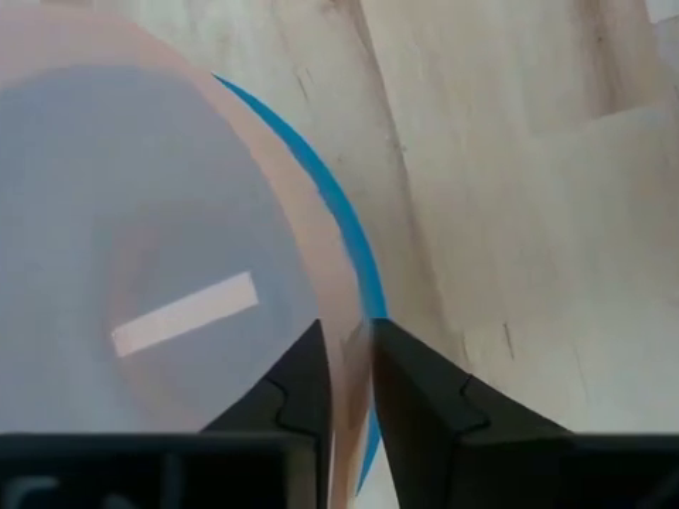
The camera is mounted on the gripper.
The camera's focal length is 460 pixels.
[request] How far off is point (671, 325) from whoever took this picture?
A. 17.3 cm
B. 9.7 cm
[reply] A.
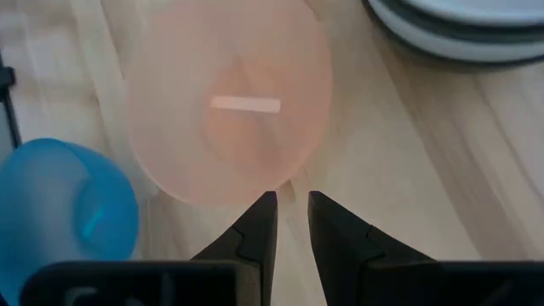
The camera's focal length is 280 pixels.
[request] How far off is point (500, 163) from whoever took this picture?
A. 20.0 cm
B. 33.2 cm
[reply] A.
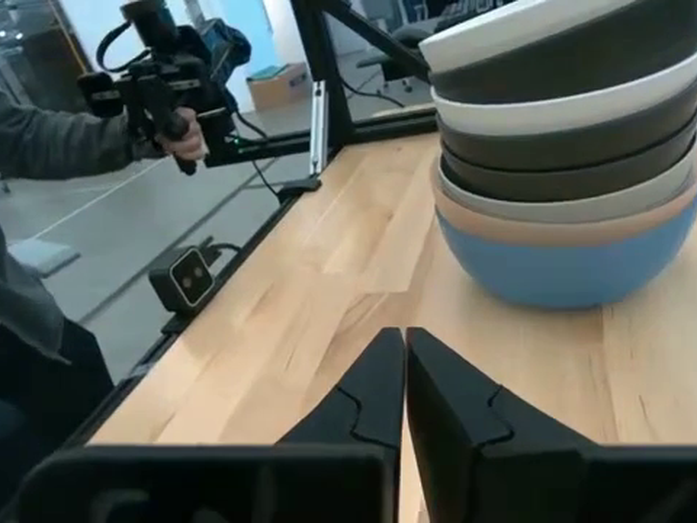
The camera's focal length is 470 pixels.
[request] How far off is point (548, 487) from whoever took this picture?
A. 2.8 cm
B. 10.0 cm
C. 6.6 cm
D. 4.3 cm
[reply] D.
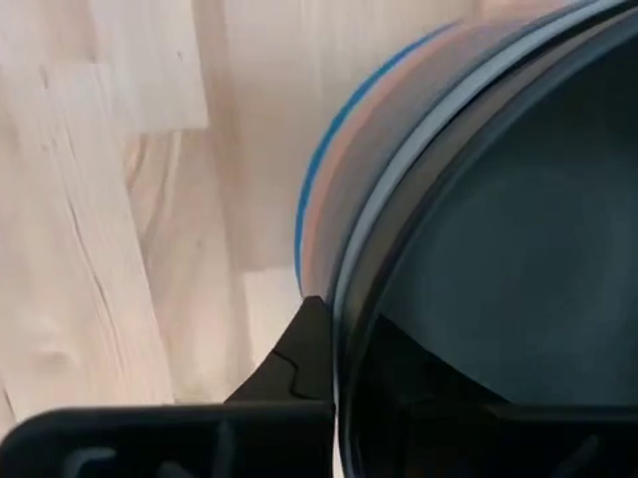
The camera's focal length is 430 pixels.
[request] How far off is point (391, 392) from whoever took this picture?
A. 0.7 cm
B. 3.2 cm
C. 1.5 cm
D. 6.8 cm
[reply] D.
